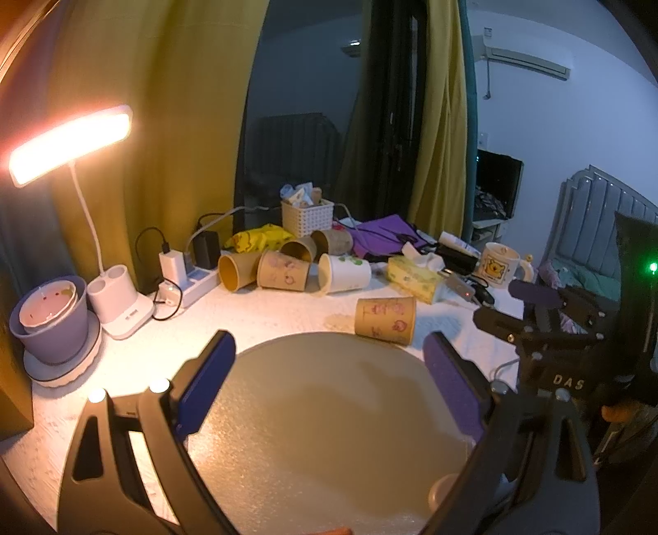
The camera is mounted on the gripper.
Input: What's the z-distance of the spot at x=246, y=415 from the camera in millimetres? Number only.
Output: 230
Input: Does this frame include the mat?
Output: yes
